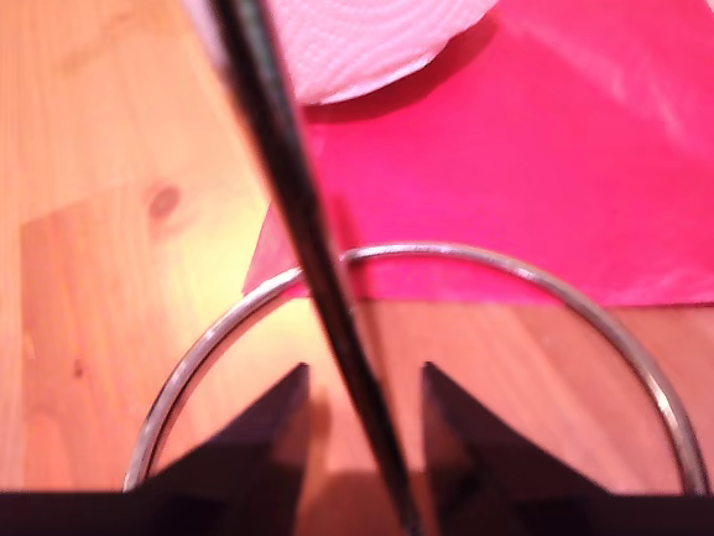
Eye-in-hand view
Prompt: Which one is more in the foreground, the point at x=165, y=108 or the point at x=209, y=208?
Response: point at x=209, y=208

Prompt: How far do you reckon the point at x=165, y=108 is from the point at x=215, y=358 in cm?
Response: 13.7

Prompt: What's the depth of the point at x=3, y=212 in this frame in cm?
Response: 22.4

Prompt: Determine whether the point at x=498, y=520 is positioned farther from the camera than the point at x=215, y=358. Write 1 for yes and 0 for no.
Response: 0

